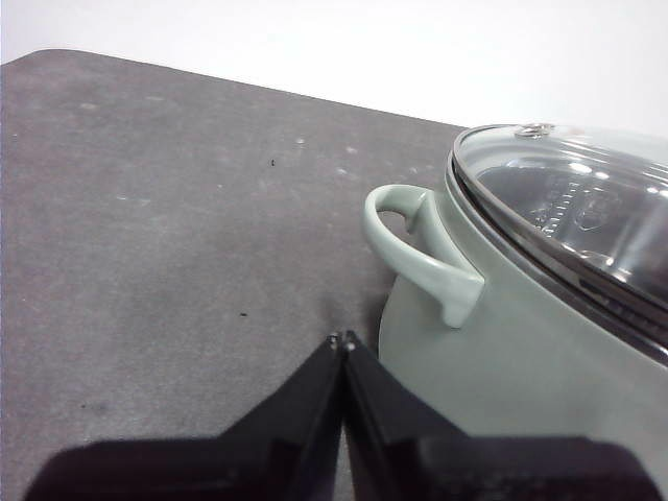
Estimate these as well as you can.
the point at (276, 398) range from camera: 9.3cm
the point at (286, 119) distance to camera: 61.7cm
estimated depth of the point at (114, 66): 65.4cm
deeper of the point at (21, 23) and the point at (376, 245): The point at (21, 23)
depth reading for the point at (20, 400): 22.8cm
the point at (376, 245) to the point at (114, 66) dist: 60.8cm
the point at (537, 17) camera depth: 70.8cm
